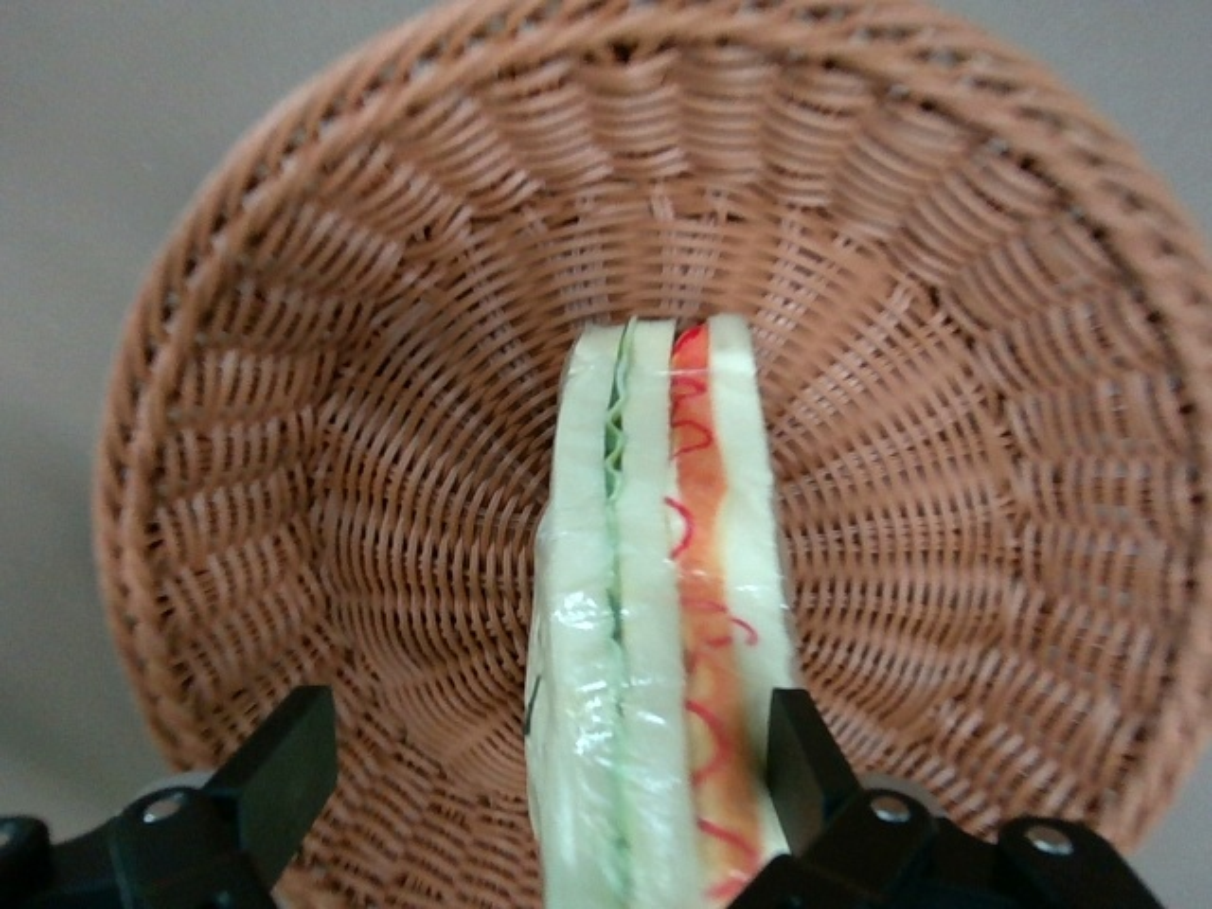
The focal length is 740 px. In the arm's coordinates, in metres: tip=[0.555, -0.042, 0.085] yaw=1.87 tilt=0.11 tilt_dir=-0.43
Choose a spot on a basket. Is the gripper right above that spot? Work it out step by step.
Basket: pixel (970, 285)
Where the gripper would land: (556, 699)
Error right in the picture ≈ 0.104 m
Error up in the picture ≈ 0.088 m
Picture right, in the arm's axes = (cos(yaw), sin(yaw)) = (cos(1.87), sin(1.87)) = (-0.295, 0.956)
Picture up, in the arm's axes = (-sin(yaw), cos(yaw)) = (-0.956, -0.295)
Move = error right × picture right + error up × picture up = 0.104 × (-0.295, 0.956) + 0.088 × (-0.956, -0.295) = (-0.115, 0.073) m
Goal = tip + move = (0.555, -0.042) + (-0.115, 0.073) = (0.440, 0.031) m
Distance to move = √((-0.115)² + 0.073²) = 0.136 m
Lined up (within 0.02 m)? 0.136 ≥ 0.02, so no
